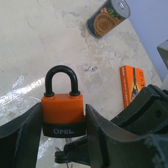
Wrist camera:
the orange padlock at <62, 110> depth	13.2 centimetres
the orange padlock at <62, 110> real-world length	7.1 centimetres
the orange padlock at <62, 110> width, estimated	4.1 centimetres
